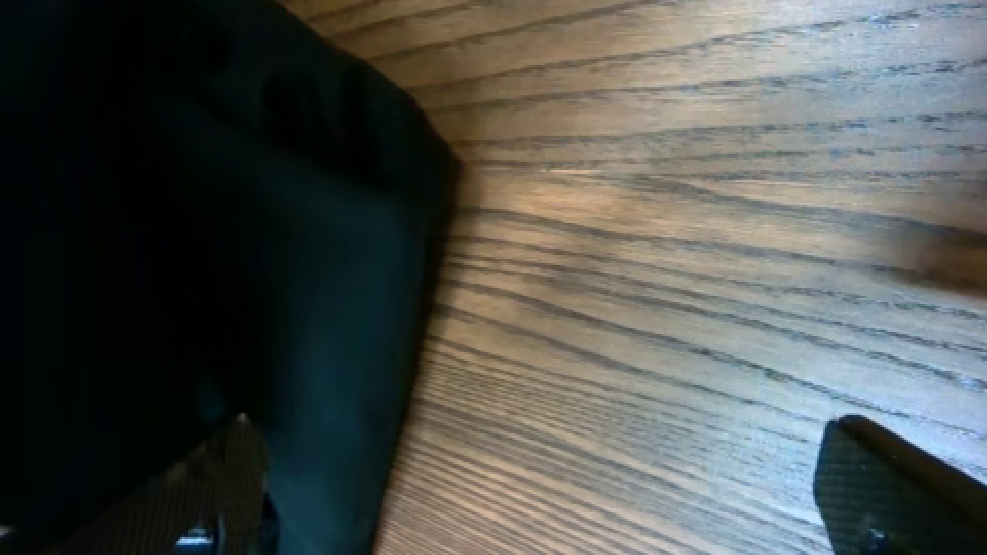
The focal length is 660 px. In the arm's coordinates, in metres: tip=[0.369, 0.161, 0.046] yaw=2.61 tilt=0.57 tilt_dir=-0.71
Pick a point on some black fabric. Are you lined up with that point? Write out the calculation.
Black fabric: pixel (173, 177)
Going straight down, the gripper lands at: (681, 300)
Gap right in the image: about -0.109 m
Gap up in the image: about 0.021 m
Image right, in the arm's axes = (cos(yaw), sin(yaw)) = (cos(2.61), sin(2.61)) = (-0.862, 0.507)
Image up, in the arm's axes = (-sin(yaw), cos(yaw)) = (-0.507, -0.862)
Move = gap right * image right + gap up * image up = -0.109 * (-0.862, 0.507) + 0.021 * (-0.507, -0.862) = (0.083, -0.073) m
New position = tip + move = (0.369, 0.161) + (0.083, -0.073) = (0.452, 0.088) m
Distance to move = sqrt(0.083^2 + (-0.073)^2) = 0.111 m
Lined up (within 0.02 m)? 0.111 >= 0.02, so no
